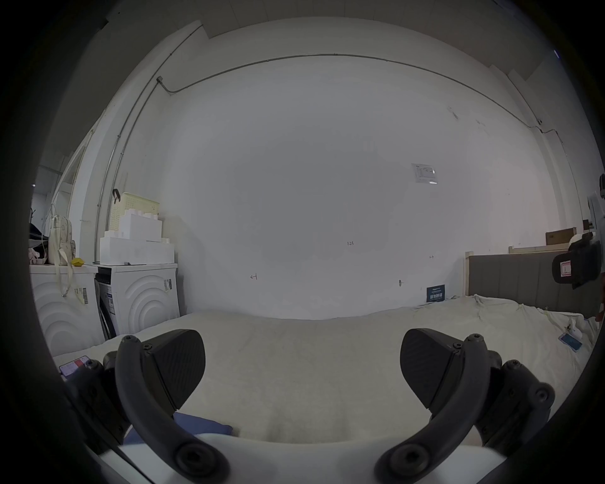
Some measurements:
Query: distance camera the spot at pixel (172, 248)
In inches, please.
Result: It's roughly 44.7 in from the lens.
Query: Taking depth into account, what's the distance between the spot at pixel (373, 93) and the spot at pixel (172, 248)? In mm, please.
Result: I get 2208 mm.
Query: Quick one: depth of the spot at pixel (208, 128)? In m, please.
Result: Approximately 1.309 m.
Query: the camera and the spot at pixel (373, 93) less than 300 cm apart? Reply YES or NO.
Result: YES
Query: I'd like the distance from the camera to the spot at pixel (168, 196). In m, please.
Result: I'd say 1.290 m.
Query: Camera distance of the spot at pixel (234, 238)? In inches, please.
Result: It's about 47.0 in away.
